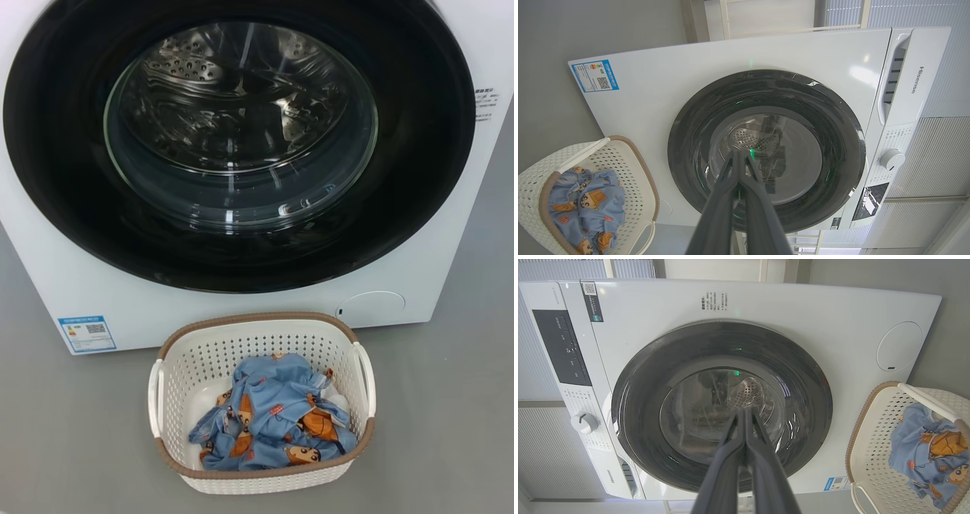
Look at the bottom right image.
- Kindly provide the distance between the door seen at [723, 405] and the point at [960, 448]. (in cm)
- approx. 41.9 cm
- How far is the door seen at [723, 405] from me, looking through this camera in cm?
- approx. 49.1 cm
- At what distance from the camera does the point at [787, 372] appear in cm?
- approx. 37.5 cm
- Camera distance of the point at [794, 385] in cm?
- approx. 39.1 cm
